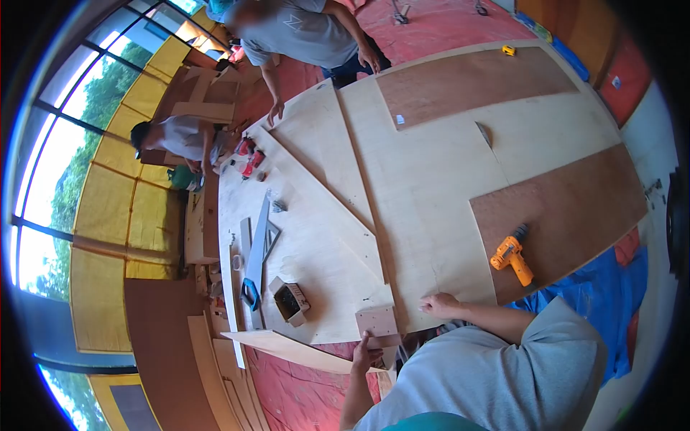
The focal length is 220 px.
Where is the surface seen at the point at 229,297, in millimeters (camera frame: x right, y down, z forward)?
(-651, 415, 1063)

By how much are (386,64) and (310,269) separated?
4.055 feet

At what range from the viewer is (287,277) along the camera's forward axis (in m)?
0.96

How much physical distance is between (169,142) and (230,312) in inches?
48.82

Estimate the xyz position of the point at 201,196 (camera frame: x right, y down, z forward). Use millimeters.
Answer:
(-1691, -309, 2173)

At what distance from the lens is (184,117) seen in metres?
0.99

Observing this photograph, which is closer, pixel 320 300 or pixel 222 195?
pixel 320 300

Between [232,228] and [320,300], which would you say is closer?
[320,300]

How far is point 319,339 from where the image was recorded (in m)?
0.83

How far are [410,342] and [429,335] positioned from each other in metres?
0.20

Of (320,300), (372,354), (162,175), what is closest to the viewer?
(372,354)

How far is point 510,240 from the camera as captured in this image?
1.901ft

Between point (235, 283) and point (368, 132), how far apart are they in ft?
3.45

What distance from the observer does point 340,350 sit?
157.6 centimetres

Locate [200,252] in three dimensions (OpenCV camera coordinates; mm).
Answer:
(-1524, 311, 1944)

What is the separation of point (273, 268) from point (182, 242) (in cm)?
256.9

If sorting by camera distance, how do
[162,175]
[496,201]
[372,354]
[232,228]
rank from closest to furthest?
[496,201] → [372,354] → [232,228] → [162,175]

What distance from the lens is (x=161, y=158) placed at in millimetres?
2221

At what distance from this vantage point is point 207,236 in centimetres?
205.9

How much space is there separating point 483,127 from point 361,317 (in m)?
0.89

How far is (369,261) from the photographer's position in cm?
79.0

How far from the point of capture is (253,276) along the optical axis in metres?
1.03

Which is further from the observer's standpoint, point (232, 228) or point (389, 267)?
point (232, 228)
